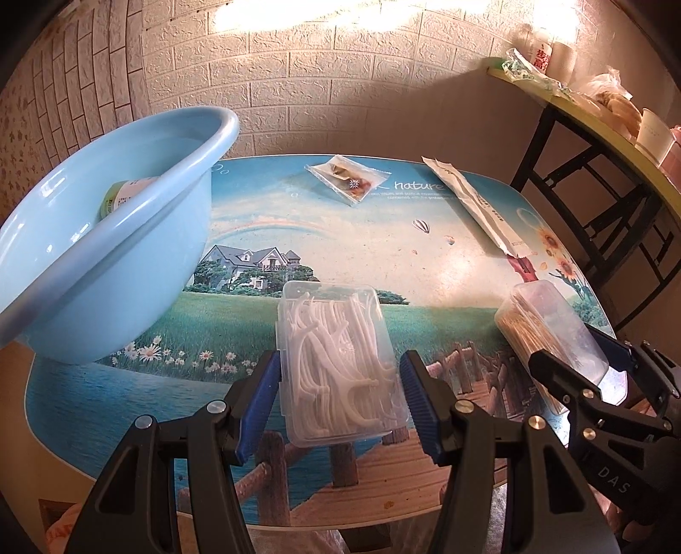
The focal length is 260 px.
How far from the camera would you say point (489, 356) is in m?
0.150

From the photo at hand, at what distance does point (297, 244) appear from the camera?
198mm

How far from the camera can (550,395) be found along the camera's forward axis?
11.6cm

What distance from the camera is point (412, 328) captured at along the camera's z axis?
0.160 meters

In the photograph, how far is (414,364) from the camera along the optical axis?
9.9 cm

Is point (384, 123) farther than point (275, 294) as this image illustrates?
Yes

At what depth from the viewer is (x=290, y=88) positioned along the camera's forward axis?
492 mm

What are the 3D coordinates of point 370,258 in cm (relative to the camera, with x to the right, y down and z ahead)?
(2.2, -2.3, 19.5)

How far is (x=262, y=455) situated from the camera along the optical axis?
0.346 ft

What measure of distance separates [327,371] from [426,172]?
0.297 meters

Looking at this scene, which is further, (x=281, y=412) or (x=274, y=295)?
(x=274, y=295)

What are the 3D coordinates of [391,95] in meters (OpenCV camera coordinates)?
(0.128, -0.483, 0.517)

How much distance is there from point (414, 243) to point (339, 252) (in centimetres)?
6.6

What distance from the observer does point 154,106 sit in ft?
1.459

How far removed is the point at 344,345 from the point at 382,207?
0.548 ft

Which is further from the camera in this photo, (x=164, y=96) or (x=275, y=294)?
(x=164, y=96)

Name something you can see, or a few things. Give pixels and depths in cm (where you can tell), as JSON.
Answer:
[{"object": "printed table", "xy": [383, 252], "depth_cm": 20.1}, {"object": "small clear packet", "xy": [347, 179]}, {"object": "small jar", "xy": [121, 196]}, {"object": "light blue basin", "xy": [106, 247]}]

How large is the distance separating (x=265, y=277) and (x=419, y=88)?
64.1 centimetres
